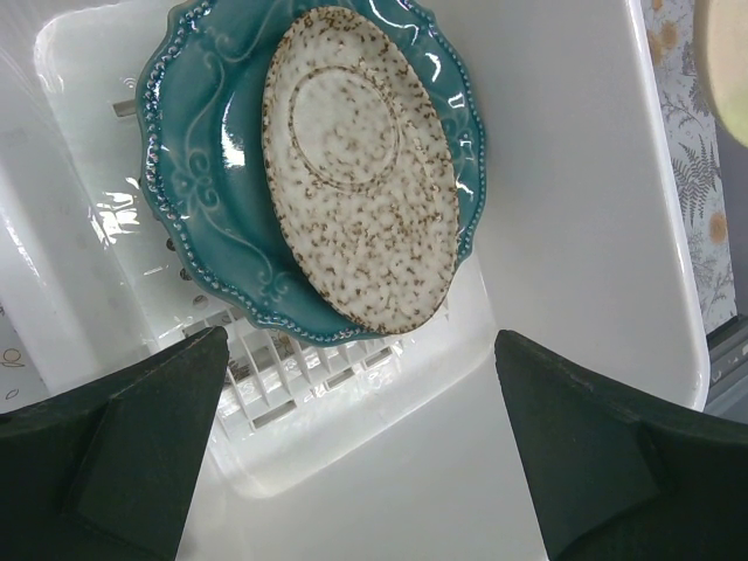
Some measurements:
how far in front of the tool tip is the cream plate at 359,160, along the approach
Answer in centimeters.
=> 12.3
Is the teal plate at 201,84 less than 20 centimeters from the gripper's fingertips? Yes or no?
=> Yes
